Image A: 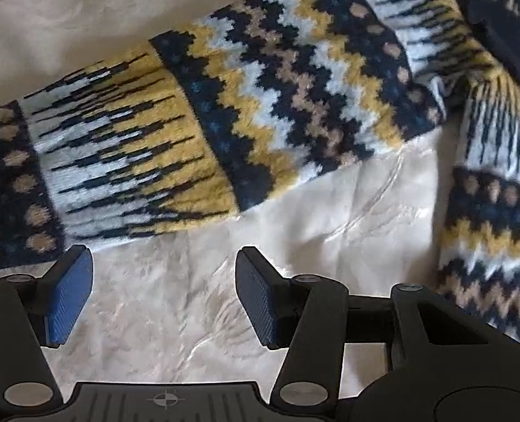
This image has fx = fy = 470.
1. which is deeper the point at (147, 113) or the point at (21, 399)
the point at (147, 113)
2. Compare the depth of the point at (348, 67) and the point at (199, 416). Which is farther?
the point at (348, 67)
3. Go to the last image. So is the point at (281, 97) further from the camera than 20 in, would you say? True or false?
false
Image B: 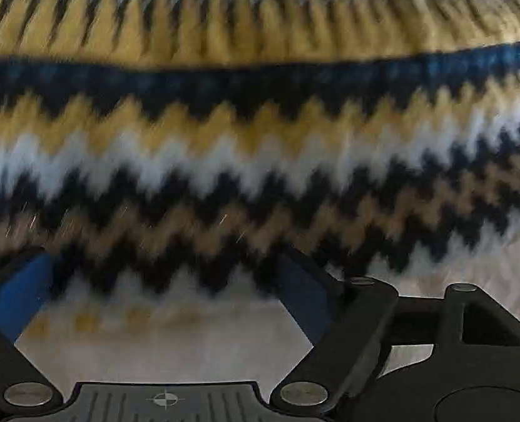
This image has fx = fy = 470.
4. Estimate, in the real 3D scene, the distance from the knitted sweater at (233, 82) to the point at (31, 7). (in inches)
3.1 in
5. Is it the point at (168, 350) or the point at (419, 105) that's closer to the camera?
the point at (168, 350)
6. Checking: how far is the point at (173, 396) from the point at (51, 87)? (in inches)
4.5 in
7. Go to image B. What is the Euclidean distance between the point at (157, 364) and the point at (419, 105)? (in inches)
5.4 in
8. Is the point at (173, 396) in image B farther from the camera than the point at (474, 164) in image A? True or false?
false
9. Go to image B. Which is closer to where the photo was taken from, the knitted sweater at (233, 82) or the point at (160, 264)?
the point at (160, 264)
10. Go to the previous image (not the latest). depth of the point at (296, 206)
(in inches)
9.7 in
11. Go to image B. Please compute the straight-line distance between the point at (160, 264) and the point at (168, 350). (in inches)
1.0 in
